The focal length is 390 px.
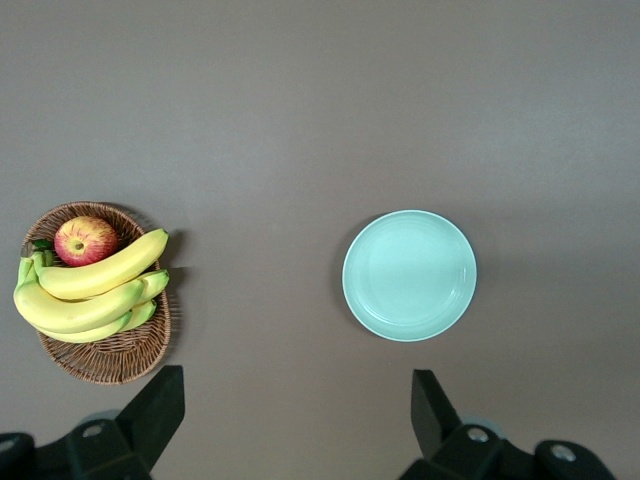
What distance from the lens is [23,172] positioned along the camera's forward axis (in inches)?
22.52

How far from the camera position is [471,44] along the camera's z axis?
549 mm

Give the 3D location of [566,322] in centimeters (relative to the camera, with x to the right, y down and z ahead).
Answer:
(38.4, 12.3, 60.7)

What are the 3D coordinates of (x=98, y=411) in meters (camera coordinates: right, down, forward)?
(-0.369, 0.275, 0.631)

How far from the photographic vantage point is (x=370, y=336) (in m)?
0.611

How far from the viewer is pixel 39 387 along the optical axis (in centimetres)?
62.4

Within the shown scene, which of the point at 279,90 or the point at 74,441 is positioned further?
the point at 279,90

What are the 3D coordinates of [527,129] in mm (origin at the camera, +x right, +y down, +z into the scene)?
(300, -169, 565)

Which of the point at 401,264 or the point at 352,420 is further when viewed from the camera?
the point at 352,420

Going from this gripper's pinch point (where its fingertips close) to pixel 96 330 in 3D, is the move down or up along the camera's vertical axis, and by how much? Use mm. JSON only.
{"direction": "down", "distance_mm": 53}

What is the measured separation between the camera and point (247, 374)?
62.1 cm

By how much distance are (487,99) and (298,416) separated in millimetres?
570

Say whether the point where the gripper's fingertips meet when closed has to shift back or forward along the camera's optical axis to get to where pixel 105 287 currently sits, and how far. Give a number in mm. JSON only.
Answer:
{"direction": "forward", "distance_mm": 343}

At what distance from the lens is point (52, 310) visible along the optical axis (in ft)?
1.636

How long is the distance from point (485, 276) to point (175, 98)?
0.534m

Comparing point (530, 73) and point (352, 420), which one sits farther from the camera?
point (352, 420)

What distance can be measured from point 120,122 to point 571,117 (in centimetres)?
66.0

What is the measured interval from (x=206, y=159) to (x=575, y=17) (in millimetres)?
565

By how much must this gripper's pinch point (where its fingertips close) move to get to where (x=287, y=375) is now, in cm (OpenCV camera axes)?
(-4.7, 14.8, 45.7)

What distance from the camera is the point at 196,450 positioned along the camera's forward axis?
25.23 inches

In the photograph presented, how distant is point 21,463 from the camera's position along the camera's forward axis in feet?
0.308

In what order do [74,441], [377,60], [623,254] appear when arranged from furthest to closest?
[623,254] → [377,60] → [74,441]

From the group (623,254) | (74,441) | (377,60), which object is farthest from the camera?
(623,254)

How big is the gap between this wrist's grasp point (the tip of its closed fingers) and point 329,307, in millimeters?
443

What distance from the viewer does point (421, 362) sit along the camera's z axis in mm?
617

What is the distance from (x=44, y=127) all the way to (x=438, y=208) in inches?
23.38

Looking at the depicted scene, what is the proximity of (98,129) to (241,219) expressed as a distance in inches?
9.67
